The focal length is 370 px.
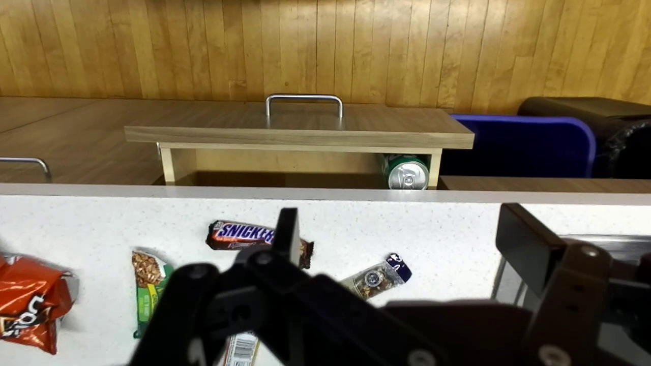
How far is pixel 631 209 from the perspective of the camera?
45.4cm

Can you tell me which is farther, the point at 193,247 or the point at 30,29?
the point at 30,29

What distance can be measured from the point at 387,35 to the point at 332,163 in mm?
751

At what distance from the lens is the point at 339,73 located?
1212mm

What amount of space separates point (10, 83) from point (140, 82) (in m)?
0.421

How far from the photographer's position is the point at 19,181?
0.516 meters

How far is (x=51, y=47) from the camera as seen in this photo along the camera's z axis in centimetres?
117.2

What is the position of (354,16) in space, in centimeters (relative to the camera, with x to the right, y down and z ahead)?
(8.0, -51.4, 115.0)

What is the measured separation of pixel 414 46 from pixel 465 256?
89.0 cm

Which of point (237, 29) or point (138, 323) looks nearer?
point (138, 323)

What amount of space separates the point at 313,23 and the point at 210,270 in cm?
116.7

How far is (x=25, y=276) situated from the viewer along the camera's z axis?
16.84 inches

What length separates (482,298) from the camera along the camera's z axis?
500 mm

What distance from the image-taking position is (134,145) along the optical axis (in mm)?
696

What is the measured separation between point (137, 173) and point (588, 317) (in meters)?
0.599

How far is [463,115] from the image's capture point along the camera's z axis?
2.647 feet

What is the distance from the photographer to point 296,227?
5.76 inches

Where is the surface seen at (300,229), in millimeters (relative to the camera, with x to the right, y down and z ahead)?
(-34, 57, 458)

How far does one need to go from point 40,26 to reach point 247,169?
105.5 centimetres

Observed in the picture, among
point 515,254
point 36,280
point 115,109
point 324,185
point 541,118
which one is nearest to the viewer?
point 515,254

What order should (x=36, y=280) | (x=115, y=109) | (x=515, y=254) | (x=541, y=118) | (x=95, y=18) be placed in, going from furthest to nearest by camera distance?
1. (x=95, y=18)
2. (x=115, y=109)
3. (x=541, y=118)
4. (x=36, y=280)
5. (x=515, y=254)

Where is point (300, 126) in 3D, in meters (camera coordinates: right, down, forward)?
(-0.036, -0.073, 0.478)

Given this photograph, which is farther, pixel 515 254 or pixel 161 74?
pixel 161 74
